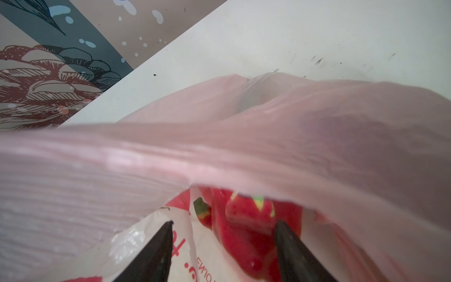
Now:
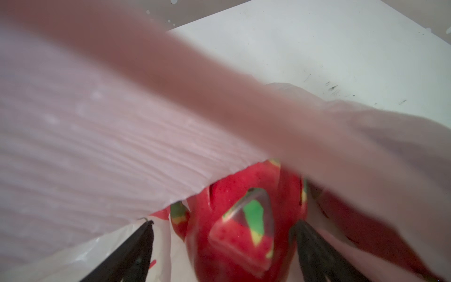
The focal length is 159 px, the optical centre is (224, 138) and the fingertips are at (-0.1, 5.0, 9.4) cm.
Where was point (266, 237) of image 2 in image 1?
[266, 201]
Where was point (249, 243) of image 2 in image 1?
[255, 210]
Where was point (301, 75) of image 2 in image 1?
[286, 57]
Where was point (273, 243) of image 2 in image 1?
[273, 204]
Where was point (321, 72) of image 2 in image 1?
[306, 48]
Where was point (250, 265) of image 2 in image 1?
[261, 228]
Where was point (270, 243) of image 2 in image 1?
[270, 205]
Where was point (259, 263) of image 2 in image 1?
[267, 223]
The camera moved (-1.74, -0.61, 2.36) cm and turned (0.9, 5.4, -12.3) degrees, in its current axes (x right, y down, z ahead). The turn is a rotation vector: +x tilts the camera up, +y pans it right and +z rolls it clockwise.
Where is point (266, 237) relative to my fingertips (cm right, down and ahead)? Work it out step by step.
In image 1: (266, 201)
Lens distortion: small
Corrected for the turn = (266, 201) rotated by (-0.9, -5.4, 12.3) degrees = (236, 209)
Parallax in x = 236 − 266 = -30 px
Pixels from centre = 236 − 224 = 12 px
Depth = (focal length × move right − pixels from centre × move ahead) ÷ parallax = (159 × (-1.74) − 12 × 2.36) ÷ (-30) = (-276.66 − 28.32) ÷ (-30) = -304.98 ÷ (-30) = 10.2 cm
Right of the camera ≈ 2.7 cm
Down from the camera ≈ 6.0 cm
Offset = (right, down, depth) − fingertips = (2.7, 6.0, 10.2) − (-0.1, 5.0, 9.4) = (2.8, 1.0, 0.8) cm
Would closing now pinch that exact spot? maybe
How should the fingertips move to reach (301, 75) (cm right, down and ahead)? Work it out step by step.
In image 1: (286, 57)
Lens distortion: small, but non-square pixels can throw off triangulation
Depth ≈ 23.7 cm
Right of the camera ≈ 11.5 cm
Down from the camera ≈ -8.8 cm
Offset = (right, down, depth) − fingertips = (11.5, -8.8, 23.7) − (-0.1, 5.0, 9.4) = (11.6, -13.8, 14.3) cm
Would closing now pinch that exact spot? no
